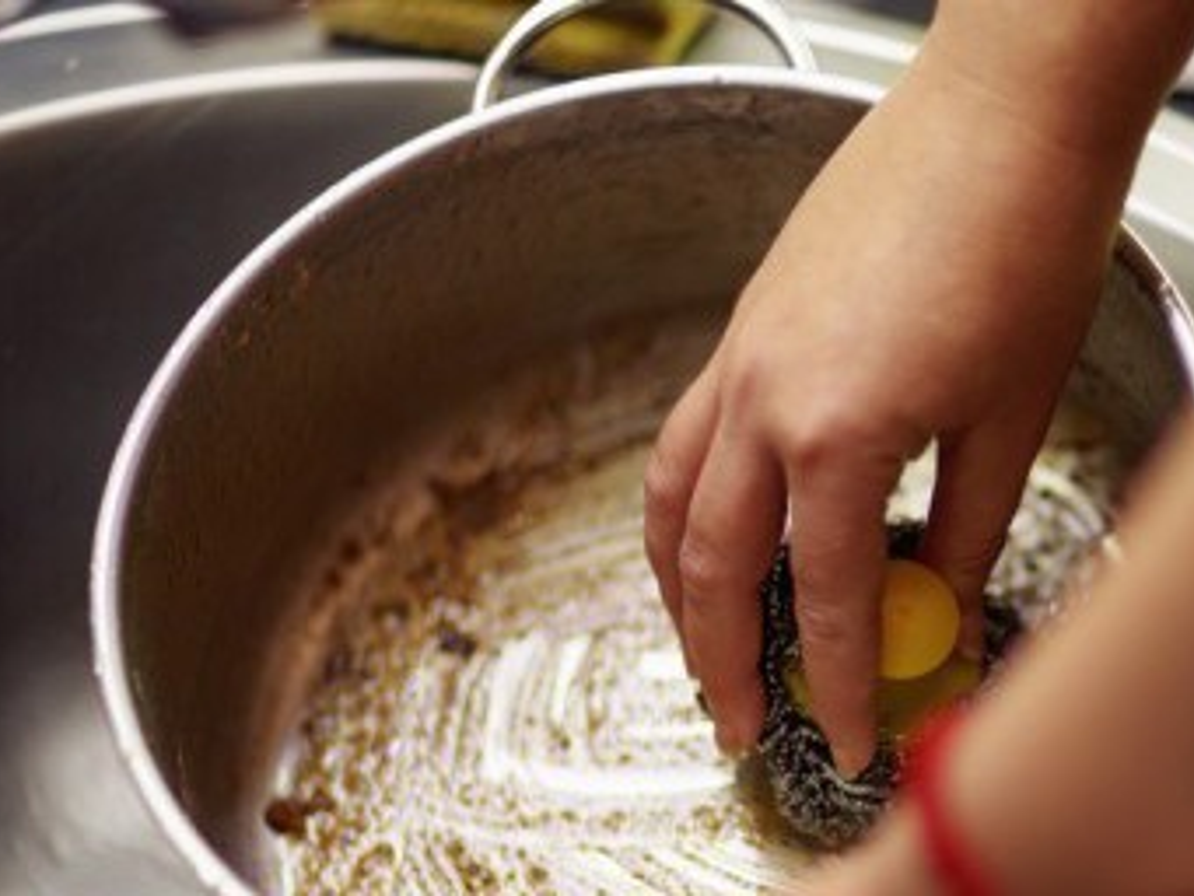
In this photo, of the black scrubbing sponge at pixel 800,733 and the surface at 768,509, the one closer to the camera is the surface at 768,509.
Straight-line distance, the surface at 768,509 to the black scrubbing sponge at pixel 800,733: 4 inches.
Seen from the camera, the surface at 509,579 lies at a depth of 33 inches.
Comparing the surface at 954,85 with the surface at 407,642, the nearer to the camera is the surface at 954,85.
